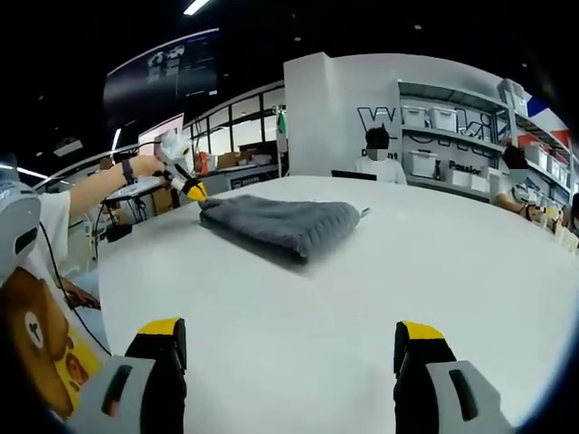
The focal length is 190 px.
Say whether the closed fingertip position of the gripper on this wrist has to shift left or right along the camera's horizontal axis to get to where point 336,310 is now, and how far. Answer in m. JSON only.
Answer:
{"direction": "right", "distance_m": 0.036}

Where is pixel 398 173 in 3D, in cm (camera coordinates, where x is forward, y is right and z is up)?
(139.3, 91.9, 50.8)

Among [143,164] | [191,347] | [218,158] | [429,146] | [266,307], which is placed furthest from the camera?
[218,158]

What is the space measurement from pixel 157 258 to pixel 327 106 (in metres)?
2.782

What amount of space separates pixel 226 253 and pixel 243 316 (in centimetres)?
15.4

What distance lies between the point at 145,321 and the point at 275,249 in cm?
23.5

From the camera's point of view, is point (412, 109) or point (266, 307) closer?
point (266, 307)

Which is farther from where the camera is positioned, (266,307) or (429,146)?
(429,146)

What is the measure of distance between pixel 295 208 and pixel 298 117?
106.19 inches

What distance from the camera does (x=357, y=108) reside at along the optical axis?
2080mm

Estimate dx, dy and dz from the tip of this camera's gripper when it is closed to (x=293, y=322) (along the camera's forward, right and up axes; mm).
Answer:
(50, -9, -36)

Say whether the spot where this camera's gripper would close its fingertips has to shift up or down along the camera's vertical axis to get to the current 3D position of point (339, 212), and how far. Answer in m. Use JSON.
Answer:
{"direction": "up", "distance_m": 0.092}

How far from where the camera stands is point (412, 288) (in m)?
0.196

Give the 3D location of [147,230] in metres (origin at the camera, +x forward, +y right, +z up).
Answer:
(0.475, -0.455, 0.007)

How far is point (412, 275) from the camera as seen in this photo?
219 millimetres

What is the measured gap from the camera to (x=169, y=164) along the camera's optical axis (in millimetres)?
366

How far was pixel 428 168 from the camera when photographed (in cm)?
151.1

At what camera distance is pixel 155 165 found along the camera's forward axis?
35.6 centimetres

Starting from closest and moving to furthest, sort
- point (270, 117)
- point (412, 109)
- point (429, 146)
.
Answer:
point (412, 109), point (429, 146), point (270, 117)

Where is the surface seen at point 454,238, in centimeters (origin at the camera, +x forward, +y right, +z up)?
(29.1, 34.2, -1.3)

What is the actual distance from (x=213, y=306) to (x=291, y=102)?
10.024 feet

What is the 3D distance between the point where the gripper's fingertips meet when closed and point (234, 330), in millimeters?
91

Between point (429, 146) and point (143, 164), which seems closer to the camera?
point (143, 164)

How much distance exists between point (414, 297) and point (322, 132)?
106.97 inches

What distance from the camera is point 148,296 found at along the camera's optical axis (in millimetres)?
209

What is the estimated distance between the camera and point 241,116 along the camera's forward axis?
144.87 inches

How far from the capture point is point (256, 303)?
20.5cm
